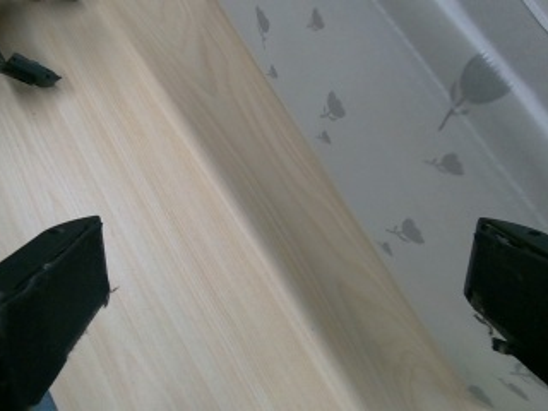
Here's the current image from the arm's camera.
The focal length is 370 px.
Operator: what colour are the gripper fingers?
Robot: The gripper fingers are black.
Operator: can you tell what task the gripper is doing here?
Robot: Not clearly; the gripper is open with nothing held between its fingers.
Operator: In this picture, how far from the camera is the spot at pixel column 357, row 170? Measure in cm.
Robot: ~27.0 centimetres
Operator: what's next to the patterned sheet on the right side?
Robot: A wood-grain surface runs along the left of the patterned sheet.
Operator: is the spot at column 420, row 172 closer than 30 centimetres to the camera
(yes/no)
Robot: yes
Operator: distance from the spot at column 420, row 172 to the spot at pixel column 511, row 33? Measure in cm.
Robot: ~27.3 centimetres
